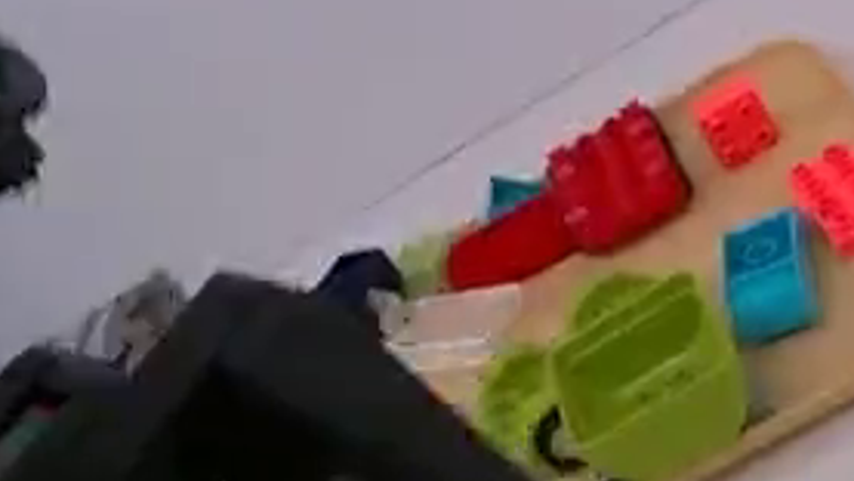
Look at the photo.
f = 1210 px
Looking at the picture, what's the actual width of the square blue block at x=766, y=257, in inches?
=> 1.3
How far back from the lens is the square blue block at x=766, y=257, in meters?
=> 0.475
